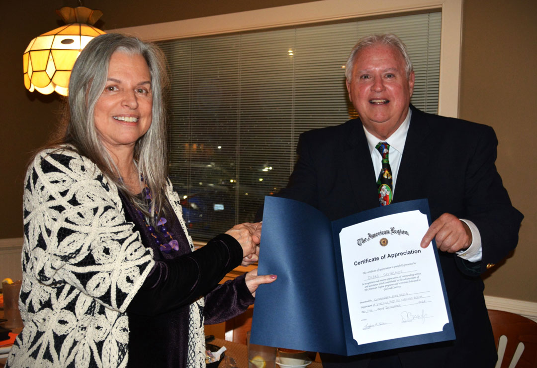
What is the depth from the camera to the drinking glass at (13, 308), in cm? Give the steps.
Edges: (16, 281), (17, 332)
True size across the view ~ 25.6 cm
Size in pixels = sqrt((17 - 16)**2 + (332 - 281)**2) = 51 px
Focal length ~ 440 px
Depth = focal length * true size / size in pixels = 440 * 25.6 / 51 = 220.9 cm
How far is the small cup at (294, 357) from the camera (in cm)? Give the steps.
Edges: (276, 359), (313, 359)
True size across the view ~ 14.0 cm
Size in pixels = 313 - 276 = 37 px
Depth = focal length * true size / size in pixels = 440 * 14.0 / 37 = 166.5 cm
